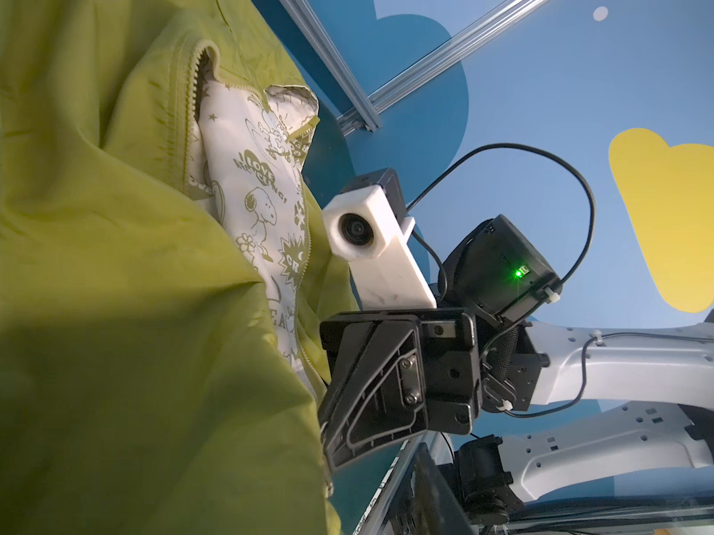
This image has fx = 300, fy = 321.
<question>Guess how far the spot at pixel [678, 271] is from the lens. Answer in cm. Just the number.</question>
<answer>56.2</answer>
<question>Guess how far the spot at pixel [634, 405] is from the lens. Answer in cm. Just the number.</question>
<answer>32.9</answer>
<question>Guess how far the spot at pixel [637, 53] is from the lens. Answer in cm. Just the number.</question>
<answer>61.2</answer>
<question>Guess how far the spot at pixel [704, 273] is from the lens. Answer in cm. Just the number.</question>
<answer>54.8</answer>
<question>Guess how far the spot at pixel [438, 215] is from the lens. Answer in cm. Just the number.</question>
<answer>72.6</answer>
